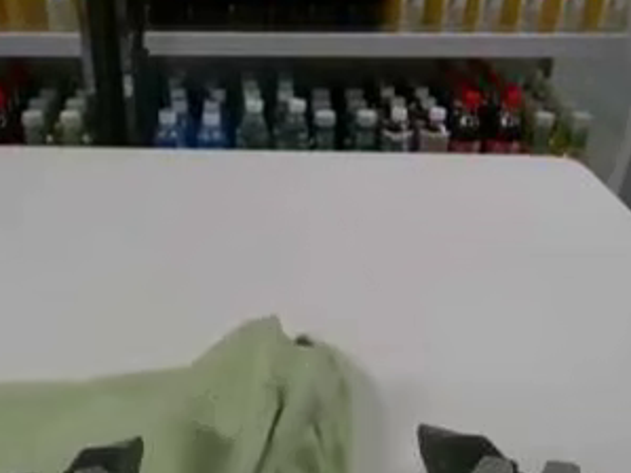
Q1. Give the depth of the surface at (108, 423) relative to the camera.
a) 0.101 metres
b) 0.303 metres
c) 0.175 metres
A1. b

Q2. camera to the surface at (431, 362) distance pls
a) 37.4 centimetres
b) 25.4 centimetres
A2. a

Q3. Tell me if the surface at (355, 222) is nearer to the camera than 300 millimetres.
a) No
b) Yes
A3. a

